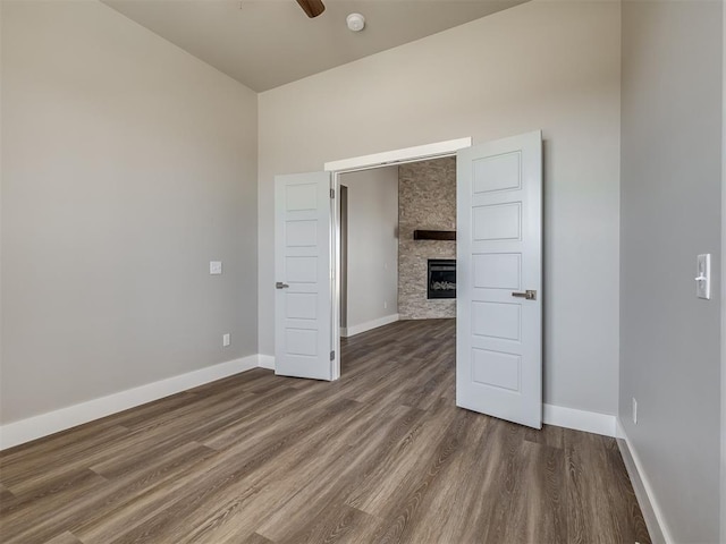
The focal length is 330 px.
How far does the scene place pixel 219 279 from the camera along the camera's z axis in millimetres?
3604

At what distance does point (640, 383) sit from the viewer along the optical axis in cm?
172

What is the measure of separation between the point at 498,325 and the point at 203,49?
12.1 feet

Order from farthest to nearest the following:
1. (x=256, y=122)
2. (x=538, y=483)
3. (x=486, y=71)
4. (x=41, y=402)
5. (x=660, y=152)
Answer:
(x=256, y=122)
(x=486, y=71)
(x=41, y=402)
(x=538, y=483)
(x=660, y=152)

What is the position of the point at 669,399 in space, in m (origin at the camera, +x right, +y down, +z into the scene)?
(1.17, 0.49, 1.27)

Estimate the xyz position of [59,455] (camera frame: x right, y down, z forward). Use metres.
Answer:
(-1.91, 1.15, 2.10)

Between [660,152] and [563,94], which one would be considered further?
[563,94]

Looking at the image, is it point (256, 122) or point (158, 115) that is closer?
point (158, 115)

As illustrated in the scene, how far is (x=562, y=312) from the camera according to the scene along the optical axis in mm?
2473

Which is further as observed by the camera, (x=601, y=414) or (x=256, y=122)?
(x=256, y=122)

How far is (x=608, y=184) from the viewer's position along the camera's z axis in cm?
232

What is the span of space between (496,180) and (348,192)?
3.67 m

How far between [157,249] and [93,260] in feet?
1.65

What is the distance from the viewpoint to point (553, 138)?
2.49m

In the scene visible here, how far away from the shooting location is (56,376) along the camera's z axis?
240cm

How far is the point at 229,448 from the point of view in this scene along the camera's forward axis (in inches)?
85.7

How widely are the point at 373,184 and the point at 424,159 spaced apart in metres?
3.60

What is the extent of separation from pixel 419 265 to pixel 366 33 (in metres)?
5.12

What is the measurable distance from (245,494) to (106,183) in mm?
2543

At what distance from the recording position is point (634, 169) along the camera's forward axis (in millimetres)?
1883

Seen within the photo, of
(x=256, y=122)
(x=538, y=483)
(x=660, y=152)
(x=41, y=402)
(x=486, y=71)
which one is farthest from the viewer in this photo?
(x=256, y=122)

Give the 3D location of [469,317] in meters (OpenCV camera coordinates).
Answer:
(0.87, 0.38, 2.73)

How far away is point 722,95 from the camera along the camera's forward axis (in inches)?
34.4
